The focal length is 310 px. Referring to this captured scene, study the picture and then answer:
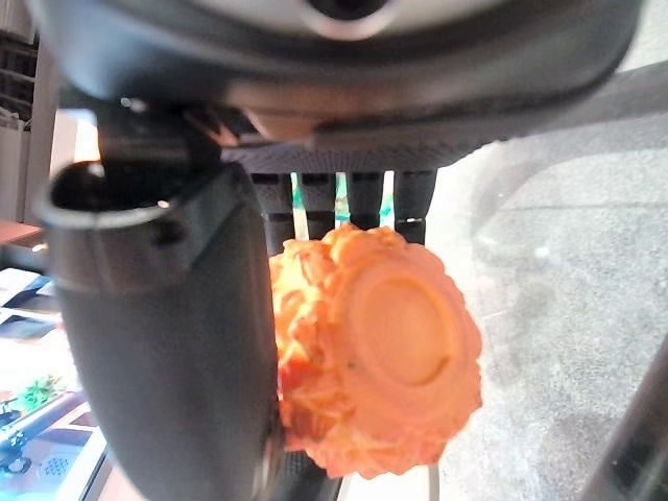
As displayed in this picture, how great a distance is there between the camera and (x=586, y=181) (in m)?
0.400

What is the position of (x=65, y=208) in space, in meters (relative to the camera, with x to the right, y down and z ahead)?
(-0.035, -0.007, 0.041)

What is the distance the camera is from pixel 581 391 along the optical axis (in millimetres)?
360

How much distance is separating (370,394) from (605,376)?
15.82 inches

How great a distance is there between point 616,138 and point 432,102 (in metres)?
0.478

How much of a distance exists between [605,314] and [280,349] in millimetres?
424

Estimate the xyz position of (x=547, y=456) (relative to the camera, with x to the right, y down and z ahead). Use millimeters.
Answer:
(262, 238, 381)

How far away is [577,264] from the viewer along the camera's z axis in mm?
390

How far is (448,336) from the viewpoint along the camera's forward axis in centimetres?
9.1

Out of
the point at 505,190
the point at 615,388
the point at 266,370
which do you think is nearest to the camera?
the point at 266,370

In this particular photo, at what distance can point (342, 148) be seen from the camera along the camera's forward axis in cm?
6.4

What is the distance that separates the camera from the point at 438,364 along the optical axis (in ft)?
0.287

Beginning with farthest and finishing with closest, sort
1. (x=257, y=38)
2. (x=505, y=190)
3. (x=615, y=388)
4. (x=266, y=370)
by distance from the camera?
(x=505, y=190) > (x=615, y=388) > (x=266, y=370) > (x=257, y=38)

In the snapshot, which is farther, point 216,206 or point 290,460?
point 290,460

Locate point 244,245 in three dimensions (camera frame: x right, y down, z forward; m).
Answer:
(-0.014, -0.002, 0.051)

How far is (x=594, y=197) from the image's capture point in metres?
0.387

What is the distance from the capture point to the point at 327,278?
3.39 inches

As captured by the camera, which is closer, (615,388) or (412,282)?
(412,282)

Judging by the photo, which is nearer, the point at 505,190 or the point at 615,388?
the point at 615,388

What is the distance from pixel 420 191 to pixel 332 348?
0.205 feet

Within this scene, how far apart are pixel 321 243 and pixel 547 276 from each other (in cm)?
43.8

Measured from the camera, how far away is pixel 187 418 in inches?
1.97

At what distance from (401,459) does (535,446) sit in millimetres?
431
